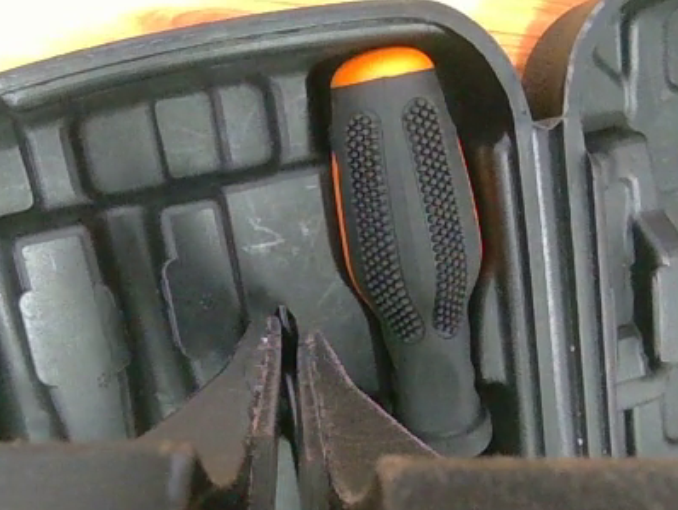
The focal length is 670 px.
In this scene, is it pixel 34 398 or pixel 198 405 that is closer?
pixel 198 405

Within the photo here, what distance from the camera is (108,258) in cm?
13.4

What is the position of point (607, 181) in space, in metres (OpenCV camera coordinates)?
(0.064, -0.018, 0.164)

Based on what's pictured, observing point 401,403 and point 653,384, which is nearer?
point 401,403

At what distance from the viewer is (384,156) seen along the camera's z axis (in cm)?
13.2

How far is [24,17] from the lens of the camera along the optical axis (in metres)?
0.14

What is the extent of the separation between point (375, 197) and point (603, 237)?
0.197 ft

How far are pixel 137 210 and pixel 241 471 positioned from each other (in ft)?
0.27

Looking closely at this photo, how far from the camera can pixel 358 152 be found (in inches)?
5.21

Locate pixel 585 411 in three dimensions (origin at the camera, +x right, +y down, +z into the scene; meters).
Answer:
(0.057, 0.037, 0.159)

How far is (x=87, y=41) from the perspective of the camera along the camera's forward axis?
0.14m

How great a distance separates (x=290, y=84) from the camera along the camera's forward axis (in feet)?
0.46

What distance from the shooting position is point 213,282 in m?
0.14

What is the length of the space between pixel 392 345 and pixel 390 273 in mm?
17

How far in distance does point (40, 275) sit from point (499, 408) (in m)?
0.11

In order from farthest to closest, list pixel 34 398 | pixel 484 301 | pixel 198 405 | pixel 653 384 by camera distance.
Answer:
pixel 653 384
pixel 484 301
pixel 34 398
pixel 198 405

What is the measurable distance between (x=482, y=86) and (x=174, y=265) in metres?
0.07

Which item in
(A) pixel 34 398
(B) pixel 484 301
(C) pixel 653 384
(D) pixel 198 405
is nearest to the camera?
(D) pixel 198 405

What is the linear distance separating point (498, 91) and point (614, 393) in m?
0.08

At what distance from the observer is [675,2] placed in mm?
166

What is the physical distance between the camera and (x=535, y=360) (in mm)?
153

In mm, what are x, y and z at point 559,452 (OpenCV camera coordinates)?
(51, 46, 156)

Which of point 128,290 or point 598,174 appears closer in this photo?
point 128,290
